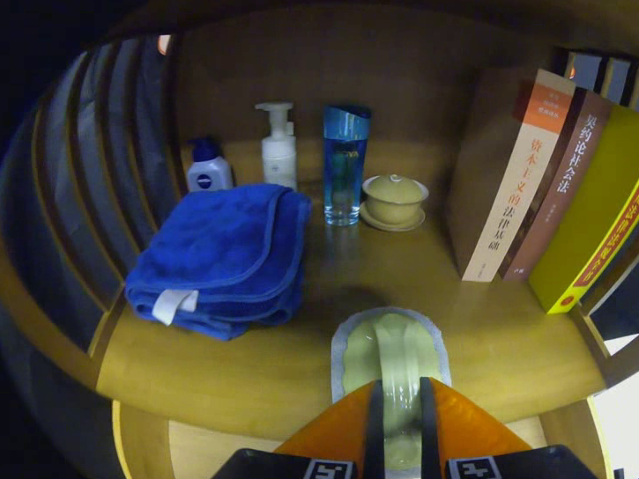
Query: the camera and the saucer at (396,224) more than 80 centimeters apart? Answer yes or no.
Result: No.
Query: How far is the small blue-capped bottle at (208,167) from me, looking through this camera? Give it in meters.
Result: 0.370 meters.
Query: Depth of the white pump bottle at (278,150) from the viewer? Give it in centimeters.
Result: 35.5 centimeters.
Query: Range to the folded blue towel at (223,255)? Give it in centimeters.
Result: 25.4 centimeters.
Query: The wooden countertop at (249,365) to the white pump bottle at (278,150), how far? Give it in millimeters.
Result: 283 millimeters.
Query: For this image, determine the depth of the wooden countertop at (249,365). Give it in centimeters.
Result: 22.7 centimeters.
